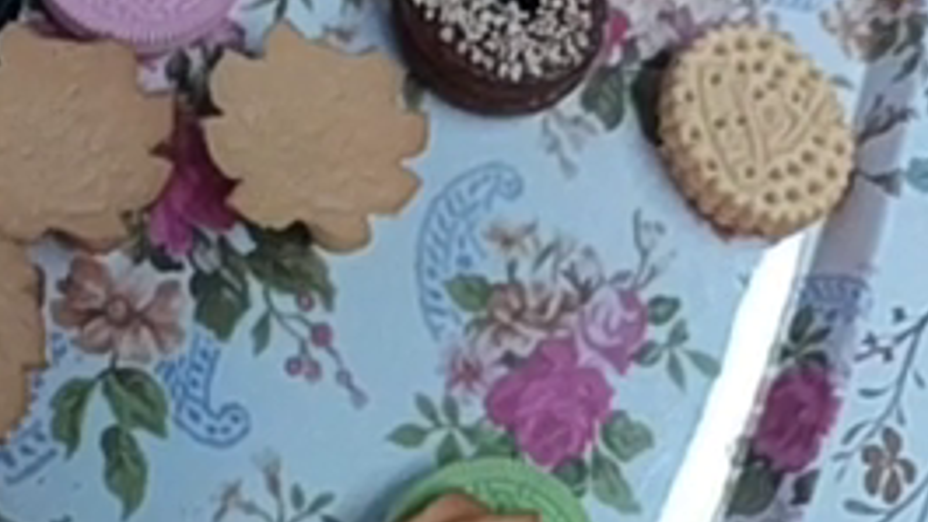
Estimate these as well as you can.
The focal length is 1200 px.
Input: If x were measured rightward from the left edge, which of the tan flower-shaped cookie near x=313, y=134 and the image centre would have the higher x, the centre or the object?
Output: the centre
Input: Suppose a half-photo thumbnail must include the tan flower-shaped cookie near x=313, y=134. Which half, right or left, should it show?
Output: left
